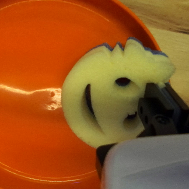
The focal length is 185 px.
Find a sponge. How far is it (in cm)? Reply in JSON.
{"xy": [103, 73], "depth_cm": 15.2}
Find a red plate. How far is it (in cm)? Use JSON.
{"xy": [5, 126], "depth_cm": 22.3}
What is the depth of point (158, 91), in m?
0.13
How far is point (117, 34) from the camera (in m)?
0.18
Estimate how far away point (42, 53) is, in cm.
19.2
